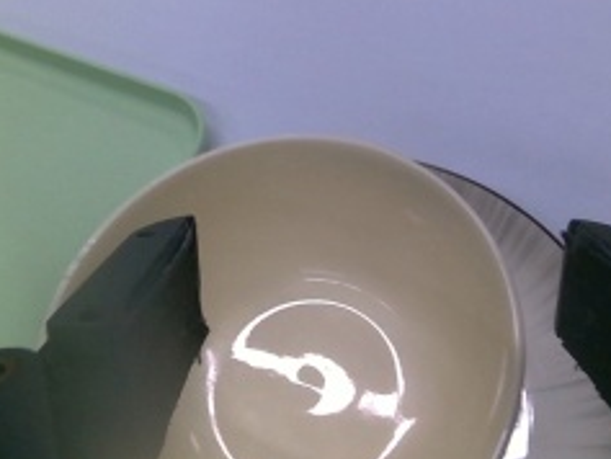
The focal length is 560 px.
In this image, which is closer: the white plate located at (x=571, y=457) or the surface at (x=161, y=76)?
the white plate located at (x=571, y=457)
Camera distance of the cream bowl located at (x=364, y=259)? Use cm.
17.9 centimeters
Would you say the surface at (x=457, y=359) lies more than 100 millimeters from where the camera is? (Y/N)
Y
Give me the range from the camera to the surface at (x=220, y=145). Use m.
0.269 meters
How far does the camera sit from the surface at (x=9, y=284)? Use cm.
24.1 centimeters
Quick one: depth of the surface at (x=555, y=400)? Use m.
0.178 meters
